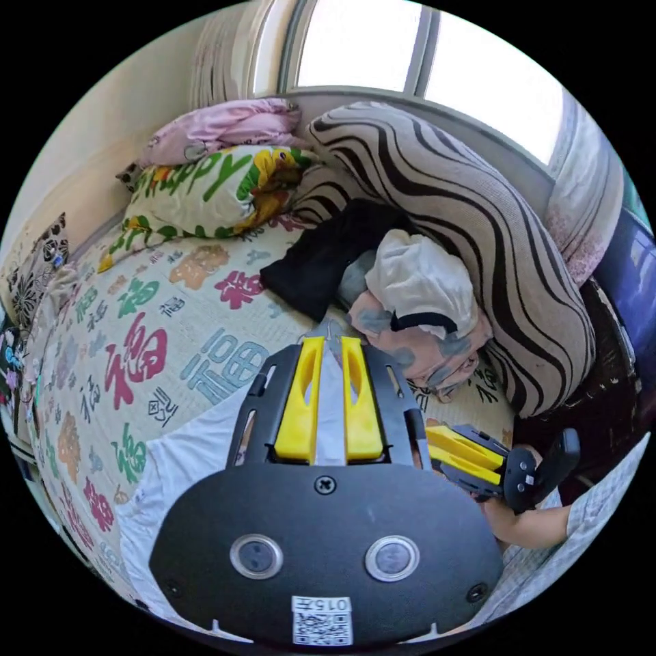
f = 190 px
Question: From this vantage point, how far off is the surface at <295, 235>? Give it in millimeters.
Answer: Approximately 595 mm

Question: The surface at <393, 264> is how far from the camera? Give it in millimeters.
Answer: Approximately 308 mm

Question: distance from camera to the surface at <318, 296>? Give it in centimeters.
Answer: Approximately 39.7 cm

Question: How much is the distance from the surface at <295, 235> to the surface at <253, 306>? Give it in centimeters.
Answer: Approximately 33.1 cm

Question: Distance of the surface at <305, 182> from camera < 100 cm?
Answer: Yes

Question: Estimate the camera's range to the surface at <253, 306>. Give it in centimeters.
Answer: Approximately 41.5 cm

